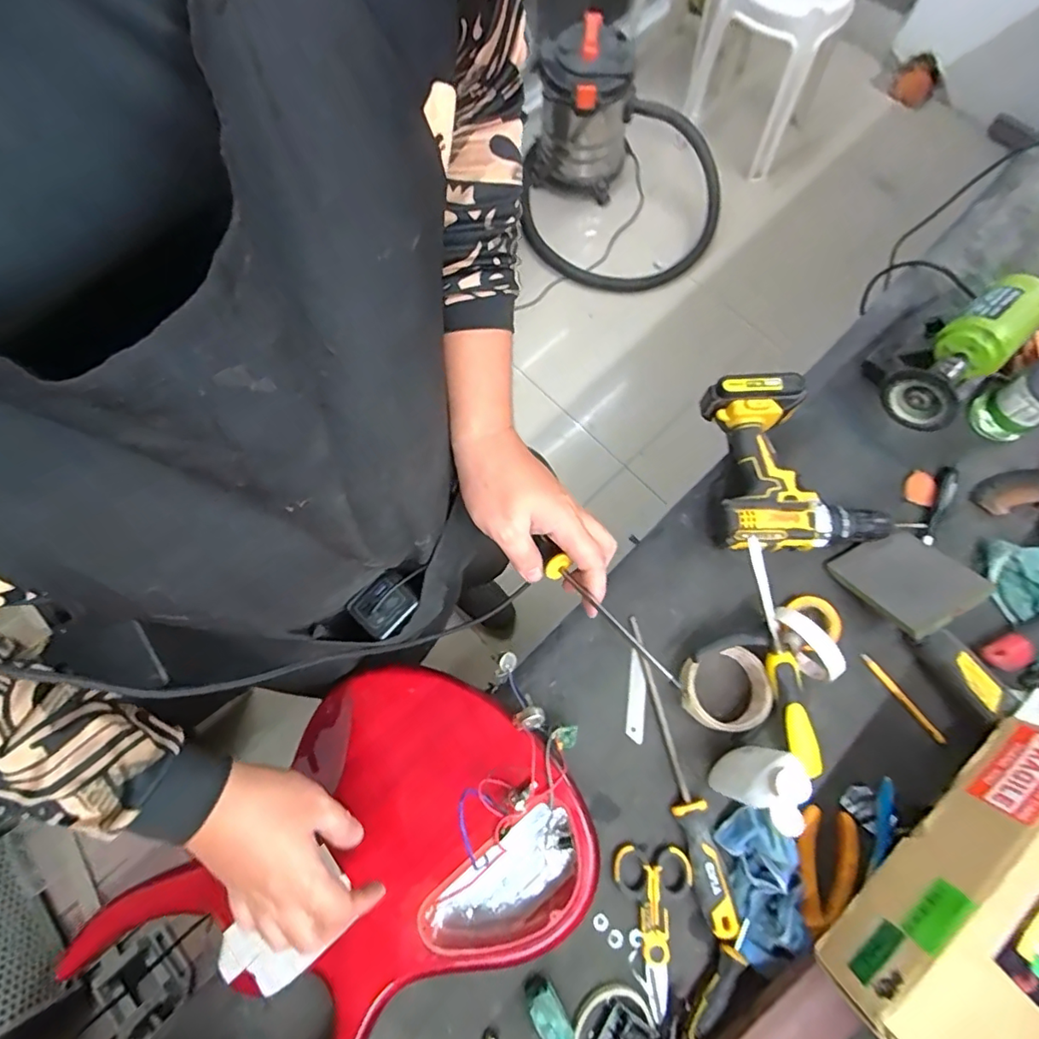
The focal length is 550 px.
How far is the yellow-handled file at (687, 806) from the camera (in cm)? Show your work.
Edge pixels: (639, 645), (730, 944)
Real span ~ 32.9 cm
Span in pixels = sqrt((730 - 639)**2 + (944 - 645)**2) = 313 px
Distance = focal length * real span / span in pixels = 550 * 32.9 / 313 = 57.8 cm
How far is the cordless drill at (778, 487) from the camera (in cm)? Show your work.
Edge pixels: (724, 524), (924, 524)
Real span ~ 24.1 cm
Span in pixels = 924 - 724 = 200 px
Distance = focal length * real span / span in pixels = 550 * 24.1 / 200 = 66.3 cm
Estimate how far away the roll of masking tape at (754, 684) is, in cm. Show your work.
Edge pixels: (681, 690), (772, 690)
Real span ~ 9.8 cm
Span in pixels = 772 - 681 = 91 px
Distance = focal length * real span / span in pixels = 550 * 9.8 / 91 = 59.2 cm
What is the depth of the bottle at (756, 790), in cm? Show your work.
Edge pixels: (713, 765), (805, 825)
Real span ~ 10.1 cm
Span in pixels = sqrt((805 - 713)**2 + (825 - 765)**2) = 110 px
Distance = focal length * real span / span in pixels = 550 * 10.1 / 110 = 50.5 cm
